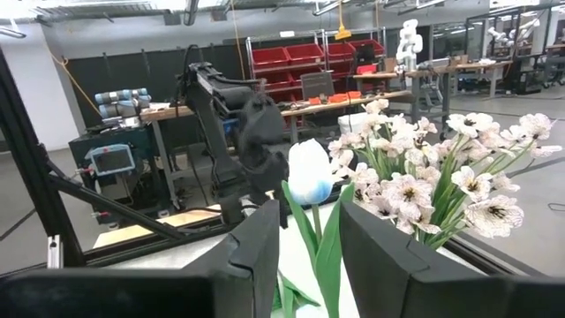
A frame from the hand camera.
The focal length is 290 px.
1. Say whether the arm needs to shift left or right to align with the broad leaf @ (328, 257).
Should be right.
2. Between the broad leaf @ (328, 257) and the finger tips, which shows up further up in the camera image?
The finger tips are further up in the camera image.
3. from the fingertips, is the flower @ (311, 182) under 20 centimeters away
Yes
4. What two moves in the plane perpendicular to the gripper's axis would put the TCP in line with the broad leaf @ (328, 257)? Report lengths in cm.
It's 2.0 centimeters to the right and 7.3 centimeters down in the gripper's frame.
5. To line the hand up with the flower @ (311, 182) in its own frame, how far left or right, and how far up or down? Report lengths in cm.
To center the flower @ (311, 182) on the tool axis, the gripper moves 0.8 centimeters to the right and 2.8 centimeters down.
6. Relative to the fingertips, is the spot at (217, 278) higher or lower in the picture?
The spot at (217, 278) is lower in the picture.
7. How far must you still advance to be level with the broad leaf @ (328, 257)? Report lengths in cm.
Roughly 6.2 centimeters ahead of the tips.
